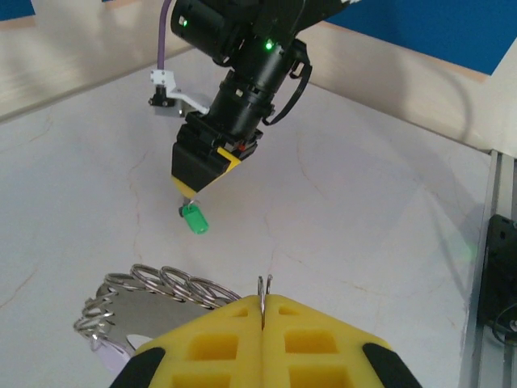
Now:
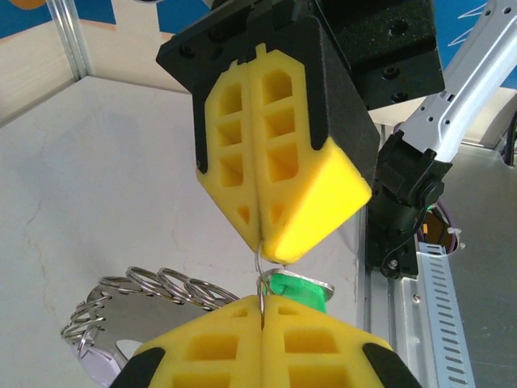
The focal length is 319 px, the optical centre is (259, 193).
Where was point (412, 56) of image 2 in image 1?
moved
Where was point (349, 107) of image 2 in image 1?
moved
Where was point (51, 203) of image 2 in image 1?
[155, 155]
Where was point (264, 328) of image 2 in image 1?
on the gripper
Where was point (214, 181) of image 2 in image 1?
moved
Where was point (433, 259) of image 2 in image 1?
out of view
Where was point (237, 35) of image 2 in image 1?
moved
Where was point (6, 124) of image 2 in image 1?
[130, 74]
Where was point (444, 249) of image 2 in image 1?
out of view
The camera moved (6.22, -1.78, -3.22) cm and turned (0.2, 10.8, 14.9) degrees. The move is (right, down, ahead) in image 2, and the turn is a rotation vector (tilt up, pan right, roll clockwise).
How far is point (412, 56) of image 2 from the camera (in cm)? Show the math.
Match in image 1: it moved, so can't triangulate
Depth ≈ 11.5 cm
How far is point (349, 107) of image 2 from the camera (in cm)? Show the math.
Match in image 1: it moved, so can't triangulate
Depth ≈ 10.0 cm
